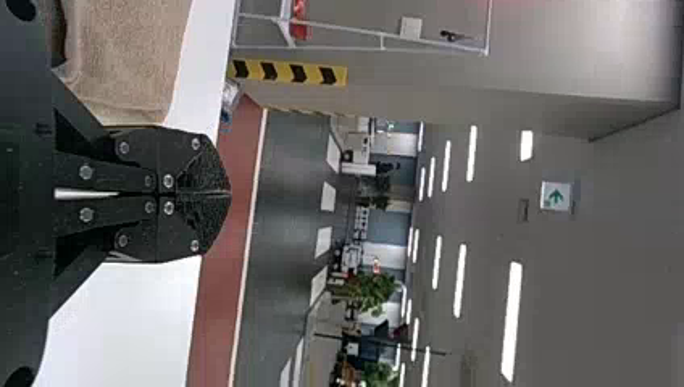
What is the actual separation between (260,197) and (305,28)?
178.9cm

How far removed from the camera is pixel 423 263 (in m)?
10.300

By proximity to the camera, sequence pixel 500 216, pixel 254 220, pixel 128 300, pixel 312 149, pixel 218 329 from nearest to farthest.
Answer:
pixel 128 300
pixel 218 329
pixel 254 220
pixel 500 216
pixel 312 149

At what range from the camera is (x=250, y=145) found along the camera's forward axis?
9.808 feet

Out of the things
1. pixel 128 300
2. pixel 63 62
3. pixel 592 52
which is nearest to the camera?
pixel 63 62

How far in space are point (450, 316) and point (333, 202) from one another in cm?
343.4

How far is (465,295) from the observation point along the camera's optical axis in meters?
5.794

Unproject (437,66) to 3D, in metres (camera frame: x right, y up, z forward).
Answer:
(0.542, 0.749, 2.087)

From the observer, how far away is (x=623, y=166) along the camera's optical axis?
7.623 ft

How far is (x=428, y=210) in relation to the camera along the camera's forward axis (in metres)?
10.576

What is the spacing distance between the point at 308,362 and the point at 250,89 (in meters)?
5.855

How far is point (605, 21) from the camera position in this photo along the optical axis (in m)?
2.010

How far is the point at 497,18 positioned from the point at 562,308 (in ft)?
7.607

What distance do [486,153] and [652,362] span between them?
3961 mm

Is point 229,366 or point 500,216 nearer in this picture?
point 229,366

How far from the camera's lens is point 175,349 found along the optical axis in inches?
20.30

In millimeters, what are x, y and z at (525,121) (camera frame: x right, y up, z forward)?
(1288, 510, 2523)

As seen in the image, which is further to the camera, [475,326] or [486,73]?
[475,326]

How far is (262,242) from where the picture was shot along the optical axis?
139.33 inches

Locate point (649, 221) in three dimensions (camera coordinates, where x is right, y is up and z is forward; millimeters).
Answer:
(1792, -176, 2059)

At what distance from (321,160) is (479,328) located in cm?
364.2

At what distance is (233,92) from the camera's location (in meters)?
2.095
